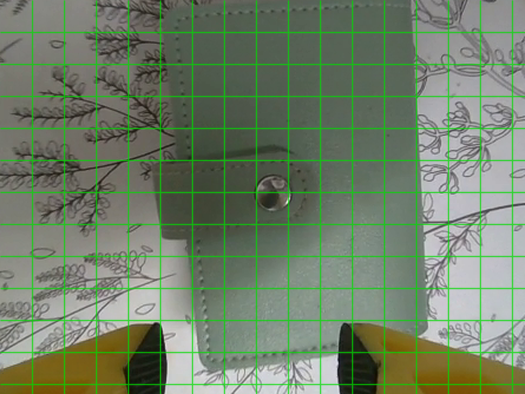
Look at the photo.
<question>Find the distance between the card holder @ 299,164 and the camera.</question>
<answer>0.128 m</answer>
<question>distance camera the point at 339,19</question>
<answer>0.127 m</answer>
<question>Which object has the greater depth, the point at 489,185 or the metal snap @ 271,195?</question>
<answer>The point at 489,185</answer>
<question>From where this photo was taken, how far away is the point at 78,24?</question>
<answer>0.132 m</answer>
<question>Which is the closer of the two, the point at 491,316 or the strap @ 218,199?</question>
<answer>The strap @ 218,199</answer>
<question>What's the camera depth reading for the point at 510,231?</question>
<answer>0.168 m</answer>
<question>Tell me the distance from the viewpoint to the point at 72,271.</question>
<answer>0.144 m</answer>
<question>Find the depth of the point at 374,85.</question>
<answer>0.132 m</answer>
